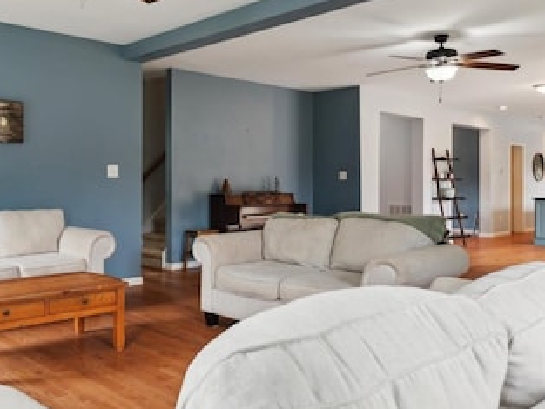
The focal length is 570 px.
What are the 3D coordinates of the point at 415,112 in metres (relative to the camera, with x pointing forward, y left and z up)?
(9.53, -2.29, 1.52)

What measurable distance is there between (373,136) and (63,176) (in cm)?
488

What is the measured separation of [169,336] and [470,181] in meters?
8.95

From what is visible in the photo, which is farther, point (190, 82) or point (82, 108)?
point (190, 82)

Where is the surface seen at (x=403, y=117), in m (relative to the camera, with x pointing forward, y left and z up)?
(9.96, -2.19, 1.50)

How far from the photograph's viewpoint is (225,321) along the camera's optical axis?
14.1ft

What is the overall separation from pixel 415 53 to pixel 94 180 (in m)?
3.67

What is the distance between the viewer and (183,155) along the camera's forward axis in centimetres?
698

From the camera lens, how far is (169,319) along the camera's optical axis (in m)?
4.35

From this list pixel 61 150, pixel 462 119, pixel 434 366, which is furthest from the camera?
pixel 462 119

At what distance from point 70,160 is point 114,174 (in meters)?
0.51

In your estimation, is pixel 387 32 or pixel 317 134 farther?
pixel 317 134

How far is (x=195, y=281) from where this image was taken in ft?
19.8

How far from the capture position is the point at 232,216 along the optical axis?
7076 millimetres

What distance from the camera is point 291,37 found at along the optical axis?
5.52m

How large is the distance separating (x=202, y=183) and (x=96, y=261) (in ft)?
9.81

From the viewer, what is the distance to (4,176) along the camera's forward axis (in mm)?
4841

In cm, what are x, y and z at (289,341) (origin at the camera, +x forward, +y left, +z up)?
(70, -2, -17)

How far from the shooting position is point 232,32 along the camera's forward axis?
4.78m

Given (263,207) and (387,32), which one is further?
(263,207)

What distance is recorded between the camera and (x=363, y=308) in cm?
82

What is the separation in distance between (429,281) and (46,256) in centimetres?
285

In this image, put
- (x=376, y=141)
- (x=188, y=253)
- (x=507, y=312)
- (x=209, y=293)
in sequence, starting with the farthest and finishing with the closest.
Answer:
1. (x=376, y=141)
2. (x=188, y=253)
3. (x=209, y=293)
4. (x=507, y=312)
